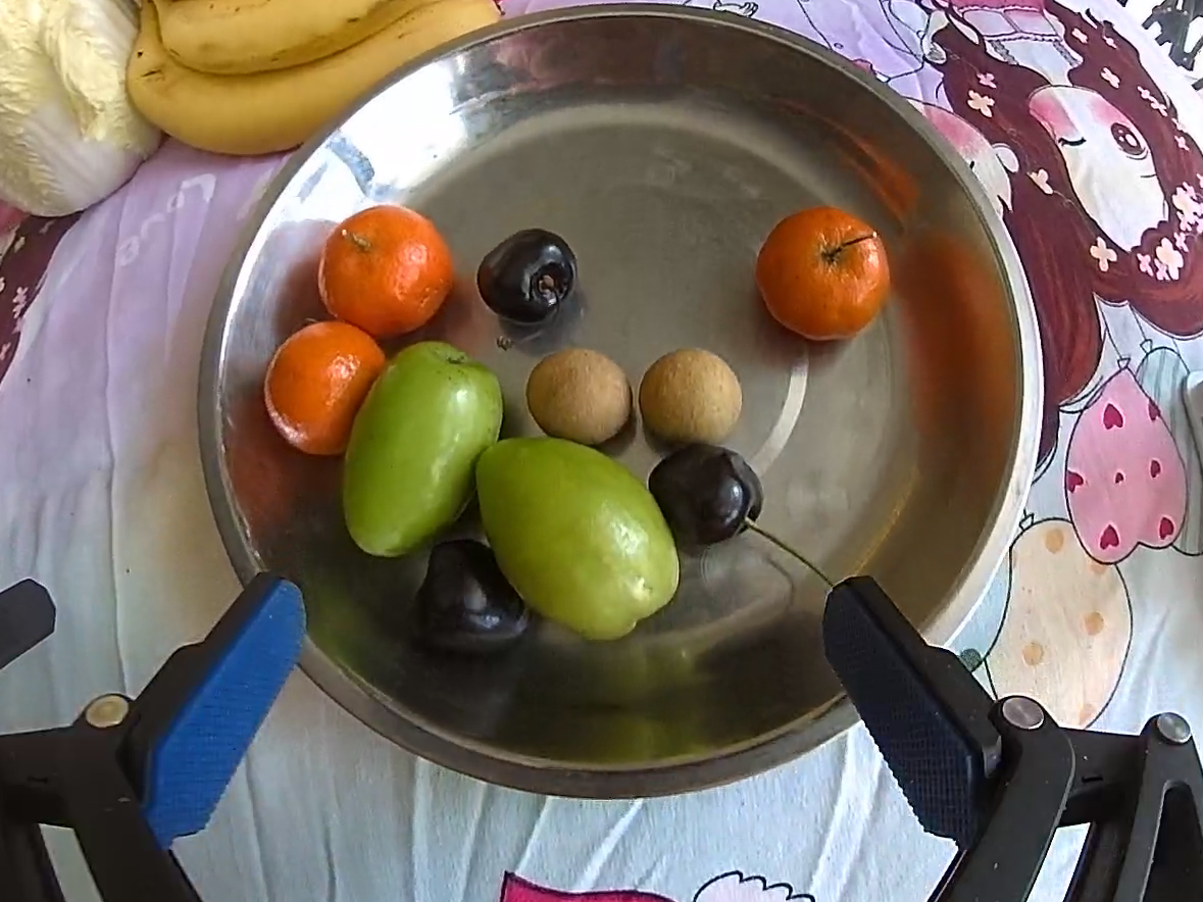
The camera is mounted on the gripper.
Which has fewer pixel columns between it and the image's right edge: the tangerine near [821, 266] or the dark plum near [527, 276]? the tangerine
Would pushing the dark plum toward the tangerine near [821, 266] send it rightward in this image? yes
